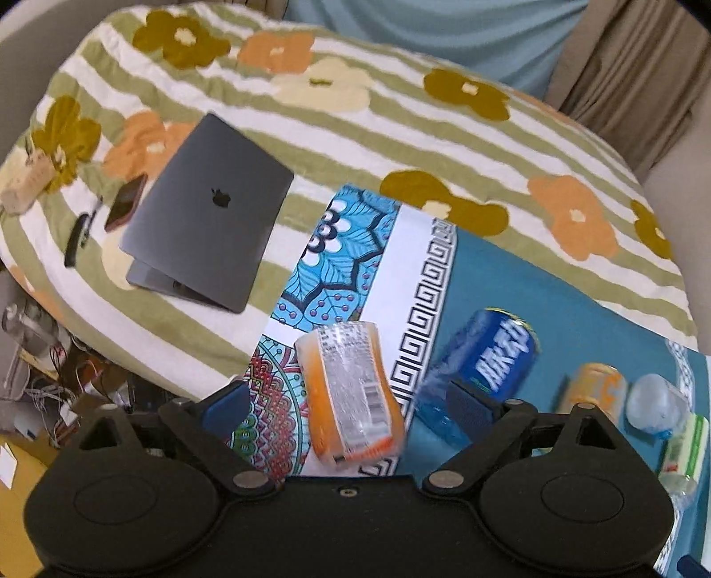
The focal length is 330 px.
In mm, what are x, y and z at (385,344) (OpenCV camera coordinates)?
(29, 28, 258)

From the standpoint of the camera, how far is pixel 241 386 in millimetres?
126

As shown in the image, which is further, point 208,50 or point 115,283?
point 208,50

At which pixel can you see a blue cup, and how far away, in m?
(485, 369), 0.195 m

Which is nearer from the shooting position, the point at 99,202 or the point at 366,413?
the point at 366,413

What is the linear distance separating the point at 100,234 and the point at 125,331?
0.185 metres

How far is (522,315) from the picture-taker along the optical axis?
0.285 meters

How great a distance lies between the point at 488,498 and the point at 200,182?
51.0cm

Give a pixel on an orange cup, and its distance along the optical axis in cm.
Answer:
(351, 387), 18.5 cm

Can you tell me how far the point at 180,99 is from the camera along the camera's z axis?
62.1 cm

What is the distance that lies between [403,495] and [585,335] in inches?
13.09

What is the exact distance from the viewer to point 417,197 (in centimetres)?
58.6

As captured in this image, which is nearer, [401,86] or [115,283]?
[115,283]

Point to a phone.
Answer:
(125, 202)

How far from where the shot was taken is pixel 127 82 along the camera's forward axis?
545 mm

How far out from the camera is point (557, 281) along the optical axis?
1.053 feet

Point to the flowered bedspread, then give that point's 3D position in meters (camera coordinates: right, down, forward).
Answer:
(356,116), at (0.015, -0.431, 0.654)

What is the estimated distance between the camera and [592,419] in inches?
2.99

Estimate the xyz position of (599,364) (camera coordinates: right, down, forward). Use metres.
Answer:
(0.213, 0.048, 0.220)

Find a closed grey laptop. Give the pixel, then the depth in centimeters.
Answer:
(209, 214), 44.3 centimeters

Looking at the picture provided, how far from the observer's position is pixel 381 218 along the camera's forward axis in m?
0.309

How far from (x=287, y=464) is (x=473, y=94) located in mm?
978
